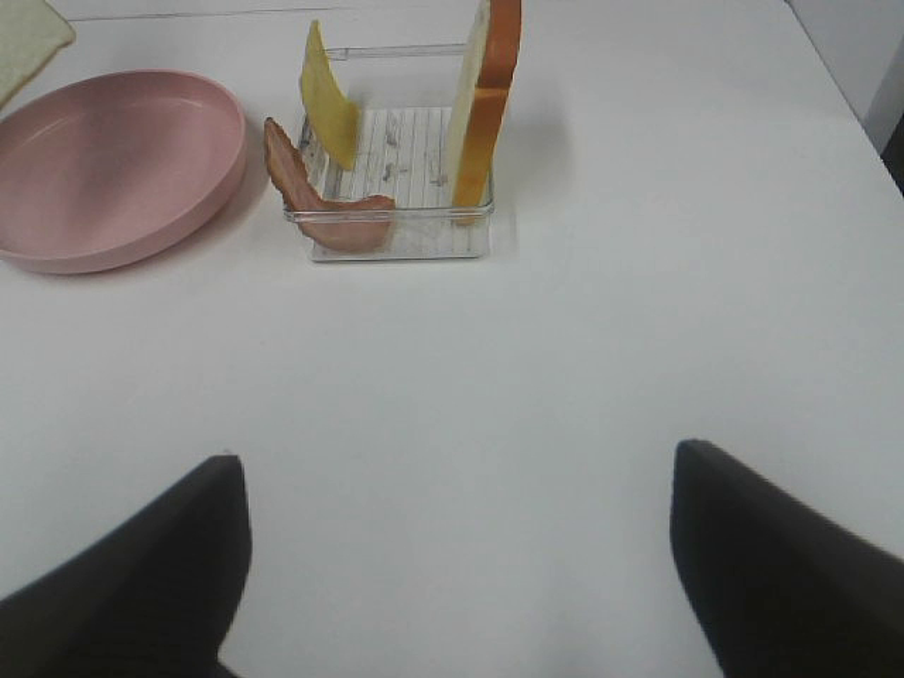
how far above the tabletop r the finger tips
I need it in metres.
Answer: around 0.231 m
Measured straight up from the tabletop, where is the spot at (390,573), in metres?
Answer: around 0.000 m
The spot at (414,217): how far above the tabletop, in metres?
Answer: around 0.034 m
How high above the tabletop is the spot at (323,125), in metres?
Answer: around 0.037 m
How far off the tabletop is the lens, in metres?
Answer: around 0.344 m
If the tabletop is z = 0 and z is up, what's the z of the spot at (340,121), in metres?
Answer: around 0.020 m
